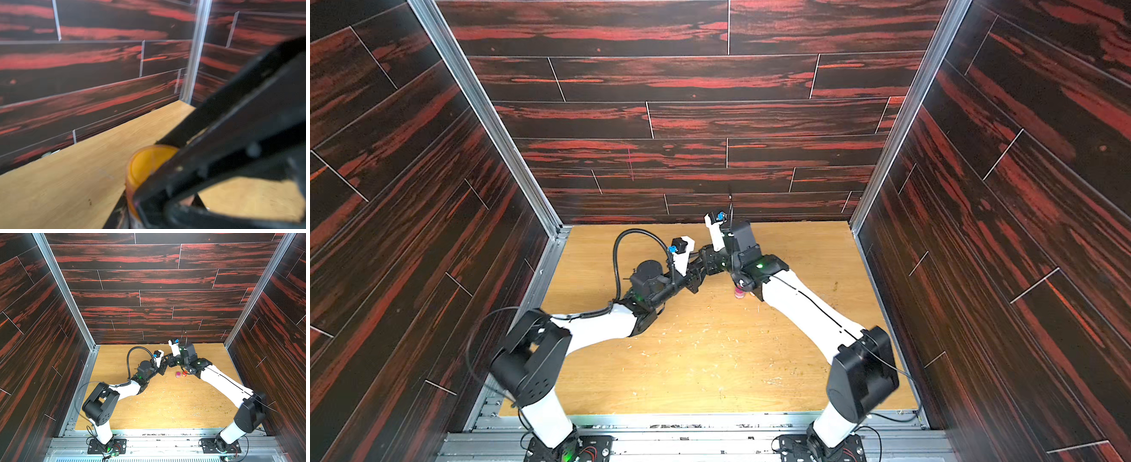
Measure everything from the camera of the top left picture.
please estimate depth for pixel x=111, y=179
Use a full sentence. Measured from the camera, pixel x=111, y=179 is 36.5 cm away.
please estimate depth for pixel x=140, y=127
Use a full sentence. Measured from the camera, pixel x=140, y=127 is 53.6 cm away.
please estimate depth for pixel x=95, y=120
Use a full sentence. Measured from the camera, pixel x=95, y=120 is 47.0 cm away.
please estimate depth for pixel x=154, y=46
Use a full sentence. Measured from the camera, pixel x=154, y=46 is 50.2 cm away.
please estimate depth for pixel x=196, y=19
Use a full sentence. Measured from the camera, pixel x=196, y=19 is 59.0 cm away.
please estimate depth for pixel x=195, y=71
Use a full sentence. Measured from the camera, pixel x=195, y=71 is 67.9 cm away.
